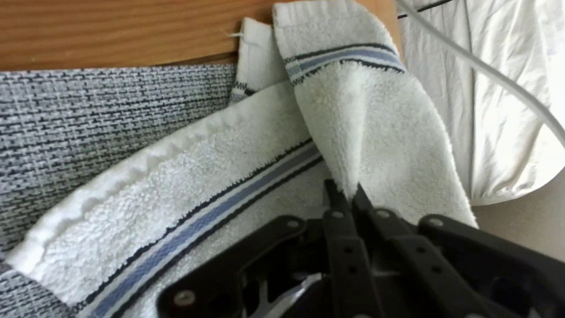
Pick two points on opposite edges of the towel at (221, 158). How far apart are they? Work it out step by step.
True span: about 18.4 cm
Opposite edges: (57, 205), (429, 100)
Apparent span = sqrt((429 - 57)^2 + (205 - 100)^2) = 387 px
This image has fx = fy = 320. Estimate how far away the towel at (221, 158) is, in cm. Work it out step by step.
Distance from the camera = focal length * true span / apparent span = 320 * 18.4 / 387 = 15.2 cm
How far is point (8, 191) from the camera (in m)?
0.122
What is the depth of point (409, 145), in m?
0.171
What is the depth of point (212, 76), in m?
0.170
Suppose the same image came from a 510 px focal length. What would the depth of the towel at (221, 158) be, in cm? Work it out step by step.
Distance from the camera = focal length * true span / apparent span = 510 * 18.4 / 387 = 24.2 cm
